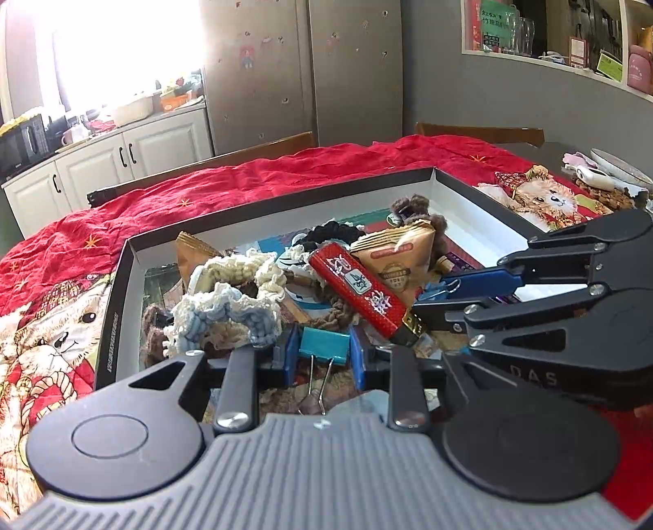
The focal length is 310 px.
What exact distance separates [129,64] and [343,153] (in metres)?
1.83

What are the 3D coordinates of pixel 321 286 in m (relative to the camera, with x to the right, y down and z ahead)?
(-0.001, 0.017, 0.194)

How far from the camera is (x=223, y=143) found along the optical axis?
3.747 feet

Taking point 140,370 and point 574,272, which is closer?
point 574,272

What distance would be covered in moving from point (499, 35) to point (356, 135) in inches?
31.88

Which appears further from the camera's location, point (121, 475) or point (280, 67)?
point (280, 67)

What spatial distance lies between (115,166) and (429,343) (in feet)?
5.50

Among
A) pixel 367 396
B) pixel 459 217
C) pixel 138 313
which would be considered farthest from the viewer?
pixel 459 217

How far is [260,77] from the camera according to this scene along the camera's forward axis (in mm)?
1042

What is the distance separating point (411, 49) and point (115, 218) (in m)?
1.46

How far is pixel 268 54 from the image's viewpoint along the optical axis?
1.00 meters

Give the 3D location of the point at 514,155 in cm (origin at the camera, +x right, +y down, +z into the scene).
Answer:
(34.9, -18.9, 45.3)

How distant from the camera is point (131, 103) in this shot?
3.970ft

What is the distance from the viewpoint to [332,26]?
1006 mm

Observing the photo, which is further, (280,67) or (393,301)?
(280,67)

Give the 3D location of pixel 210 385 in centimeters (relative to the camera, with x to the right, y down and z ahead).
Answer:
(-3.7, 4.1, 8.9)

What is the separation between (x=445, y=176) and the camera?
0.29 metres

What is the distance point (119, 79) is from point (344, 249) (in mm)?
2057

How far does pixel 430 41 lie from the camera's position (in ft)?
3.48

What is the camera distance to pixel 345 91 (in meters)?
1.20

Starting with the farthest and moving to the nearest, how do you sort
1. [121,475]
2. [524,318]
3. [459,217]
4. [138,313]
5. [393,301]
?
1. [459,217]
2. [138,313]
3. [393,301]
4. [524,318]
5. [121,475]

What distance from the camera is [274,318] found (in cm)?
12.6

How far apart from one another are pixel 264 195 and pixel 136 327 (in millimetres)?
212
